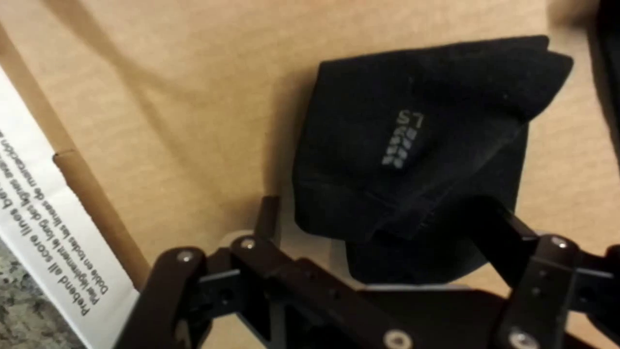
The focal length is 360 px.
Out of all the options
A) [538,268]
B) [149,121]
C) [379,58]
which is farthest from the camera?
[149,121]

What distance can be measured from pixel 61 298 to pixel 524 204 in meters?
0.204

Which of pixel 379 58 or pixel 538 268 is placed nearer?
pixel 538 268

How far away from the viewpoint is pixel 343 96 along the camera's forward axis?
13.2cm

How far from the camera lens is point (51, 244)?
0.142m

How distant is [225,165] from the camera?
157 mm

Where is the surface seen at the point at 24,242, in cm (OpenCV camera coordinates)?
(-10.7, 2.5, 13.3)

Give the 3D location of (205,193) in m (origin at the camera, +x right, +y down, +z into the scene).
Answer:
(-0.049, 0.008, 0.162)

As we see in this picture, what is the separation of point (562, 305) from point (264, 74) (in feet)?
0.396

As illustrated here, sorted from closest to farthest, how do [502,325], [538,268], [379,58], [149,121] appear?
[502,325], [538,268], [379,58], [149,121]

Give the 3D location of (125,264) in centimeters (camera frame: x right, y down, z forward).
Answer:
(-9.1, 4.4, 17.4)

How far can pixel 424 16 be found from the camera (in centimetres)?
13.6

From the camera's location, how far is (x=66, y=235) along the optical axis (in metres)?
0.149

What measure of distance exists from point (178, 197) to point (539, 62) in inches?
6.01

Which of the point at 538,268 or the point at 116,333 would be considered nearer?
the point at 538,268

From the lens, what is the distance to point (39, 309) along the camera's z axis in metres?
0.193

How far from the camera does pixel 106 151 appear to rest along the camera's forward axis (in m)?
0.154

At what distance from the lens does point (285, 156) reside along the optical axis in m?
0.156

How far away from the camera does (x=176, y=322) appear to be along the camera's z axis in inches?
3.24

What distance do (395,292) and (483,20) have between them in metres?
0.109

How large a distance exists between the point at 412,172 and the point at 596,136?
89 millimetres

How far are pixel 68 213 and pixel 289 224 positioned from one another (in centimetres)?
9.5

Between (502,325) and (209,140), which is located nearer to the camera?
(502,325)
